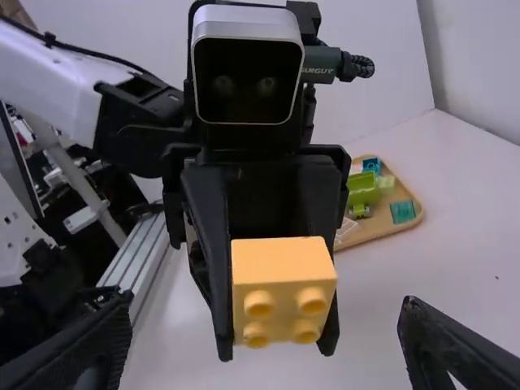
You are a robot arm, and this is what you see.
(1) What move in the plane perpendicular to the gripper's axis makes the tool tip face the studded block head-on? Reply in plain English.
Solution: 0.6 centimetres to the right and 0.7 centimetres up, roughly.
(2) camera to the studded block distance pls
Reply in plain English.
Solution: Roughly 9.6 centimetres.
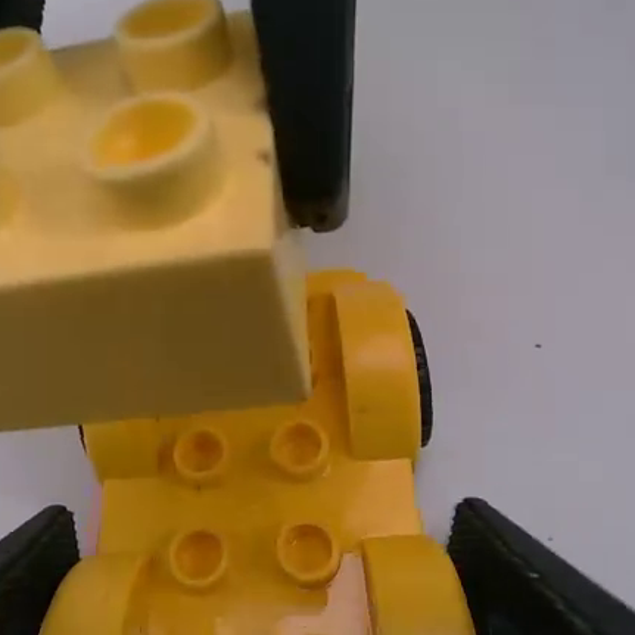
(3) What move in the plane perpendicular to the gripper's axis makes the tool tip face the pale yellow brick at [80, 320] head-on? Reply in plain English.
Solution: 1.4 centimetres to the left and 5.5 centimetres up, roughly.
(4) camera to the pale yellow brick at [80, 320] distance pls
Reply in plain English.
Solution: Roughly 4.2 centimetres.
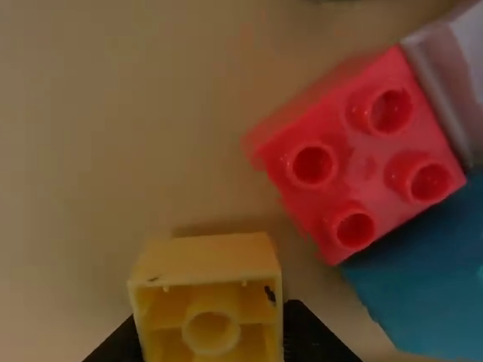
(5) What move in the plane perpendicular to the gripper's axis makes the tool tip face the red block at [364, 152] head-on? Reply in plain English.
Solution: 2.7 centimetres to the right and 5.4 centimetres up, roughly.
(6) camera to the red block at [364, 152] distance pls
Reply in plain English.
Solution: Roughly 6.2 centimetres.
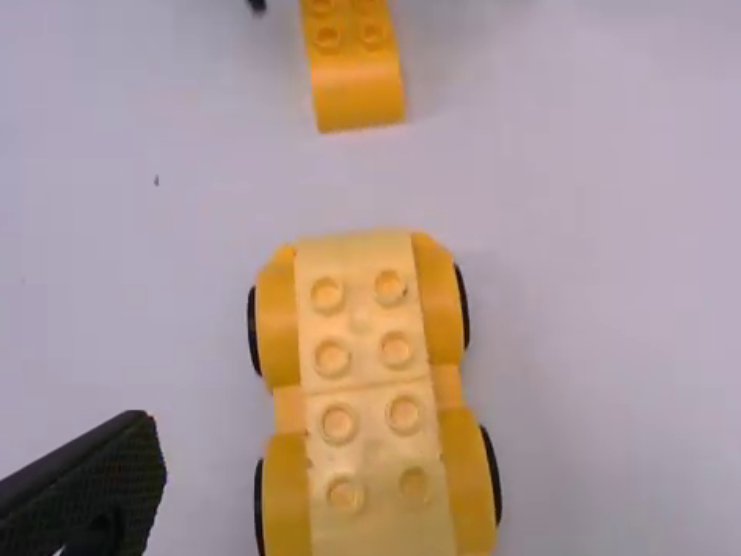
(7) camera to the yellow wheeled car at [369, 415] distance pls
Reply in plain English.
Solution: Roughly 14.7 centimetres.
